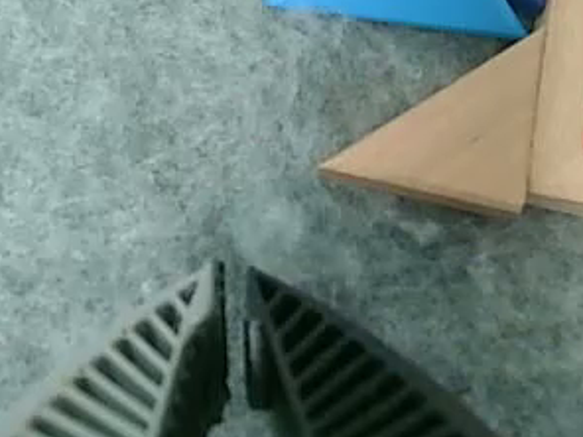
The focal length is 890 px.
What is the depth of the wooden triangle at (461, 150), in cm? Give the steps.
Physical size ≈ 2.3 cm
Edge pixels: (429, 98), (500, 214)
Apparent size = sqrt((500 - 429)^2 + (214 - 98)^2) = 136 px
Distance from the camera = focal length * physical size / apparent size = 890 * 2.3 / 136 = 15.1 cm
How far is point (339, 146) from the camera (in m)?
0.15
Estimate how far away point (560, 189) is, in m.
0.15
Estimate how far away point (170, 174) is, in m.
0.15
